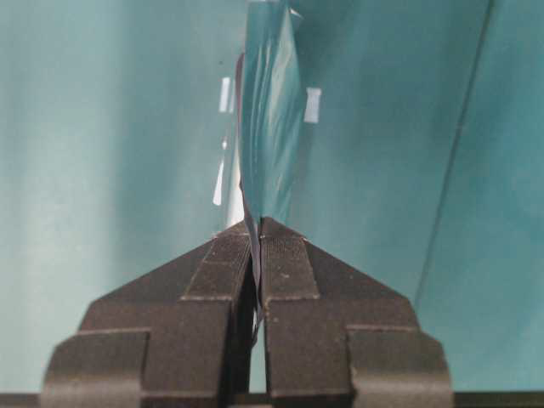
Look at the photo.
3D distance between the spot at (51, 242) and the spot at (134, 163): 6.4cm
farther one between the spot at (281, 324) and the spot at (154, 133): the spot at (154, 133)
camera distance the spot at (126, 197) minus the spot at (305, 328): 21.2cm
